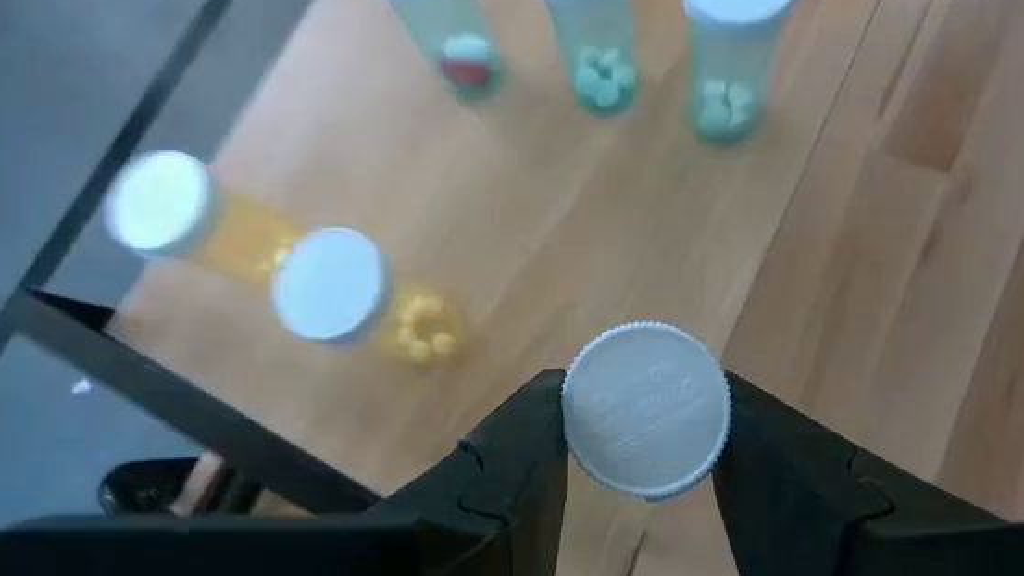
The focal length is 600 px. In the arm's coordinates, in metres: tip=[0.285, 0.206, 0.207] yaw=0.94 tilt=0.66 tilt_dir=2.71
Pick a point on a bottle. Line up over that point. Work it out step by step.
Bottle: at (643, 412)
Where the gripper would land: (648, 400)
Error right in the picture ≈ 0.000 m
Error up in the picture ≈ -0.004 m
Picture right, in the arm's axes = (cos(yaw), sin(yaw)) = (cos(0.94), sin(0.94)) = (0.590, 0.808)
Picture up, in the arm's axes = (-sin(yaw), cos(yaw)) = (-0.808, 0.590)
Move = error right × picture right + error up × picture up = 0.000 × (0.590, 0.808) + (-0.004) × (-0.808, 0.590) = (0.003, -0.002) m
New position = tip + move = (0.285, 0.206) + (0.003, -0.002) = (0.288, 0.204) m
Length of the move = √(0.003² + (-0.002)²) = 0.004 m
Lined up already (within 0.02 m)? 0.004 < 0.02, so yes
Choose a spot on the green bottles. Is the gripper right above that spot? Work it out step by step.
Green bottles: at (739, 2)
Where the gripper would land: (648, 400)
Error right in the picture ≈ 0.024 m
Error up in the picture ≈ 0.092 m
Picture right, in the arm's axes = (cos(yaw), sin(yaw)) = (cos(0.94), sin(0.94)) = (0.590, 0.808)
Picture up, in the arm's axes = (-sin(yaw), cos(yaw)) = (-0.808, 0.590)
Move = error right × picture right + error up × picture up = 0.024 × (0.590, 0.808) + 0.092 × (-0.808, 0.590) = (-0.060, 0.074) m
New position = tip + move = (0.285, 0.206) + (-0.060, 0.074) = (0.225, 0.280) m
Length of the move = √((-0.060)² + 0.074²) = 0.095 m
Lined up (within 0.02 m)? 0.095 ≥ 0.02, so no
